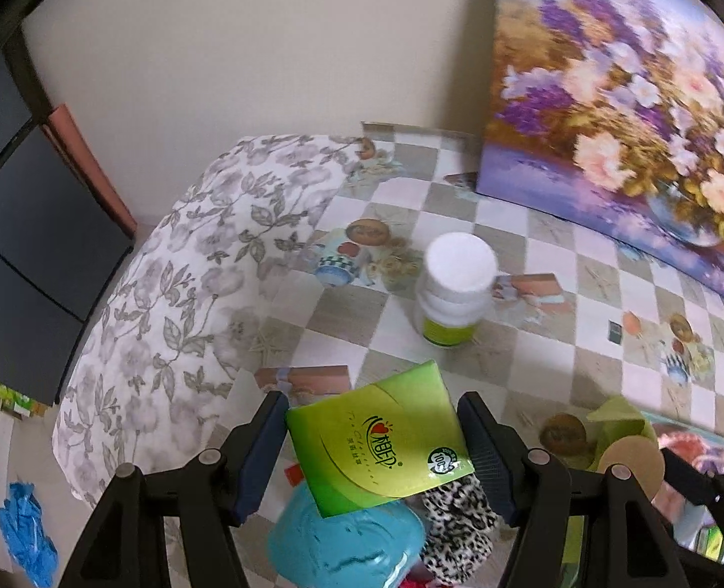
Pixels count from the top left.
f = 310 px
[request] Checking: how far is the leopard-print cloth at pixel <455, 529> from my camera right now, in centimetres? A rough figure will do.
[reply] 17
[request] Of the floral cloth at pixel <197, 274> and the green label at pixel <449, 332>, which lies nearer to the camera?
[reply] green label
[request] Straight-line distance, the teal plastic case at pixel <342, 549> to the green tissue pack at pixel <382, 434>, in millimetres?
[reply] 95
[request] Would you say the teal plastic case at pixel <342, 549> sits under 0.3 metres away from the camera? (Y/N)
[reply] Y.
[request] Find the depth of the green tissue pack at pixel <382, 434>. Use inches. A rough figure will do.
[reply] 4
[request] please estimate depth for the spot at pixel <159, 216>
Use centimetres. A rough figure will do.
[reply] 104
